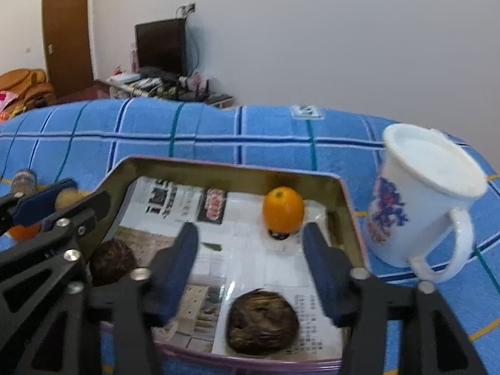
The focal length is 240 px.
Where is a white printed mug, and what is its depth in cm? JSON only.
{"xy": [423, 197], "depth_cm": 12.2}
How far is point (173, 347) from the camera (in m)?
0.080
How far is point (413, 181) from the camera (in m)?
0.125
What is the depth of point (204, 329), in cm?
12.4
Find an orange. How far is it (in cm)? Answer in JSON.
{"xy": [283, 213], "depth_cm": 17.3}
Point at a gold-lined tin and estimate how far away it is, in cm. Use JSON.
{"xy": [217, 166], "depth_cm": 20.5}
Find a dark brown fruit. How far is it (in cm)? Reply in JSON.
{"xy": [114, 261], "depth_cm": 13.2}
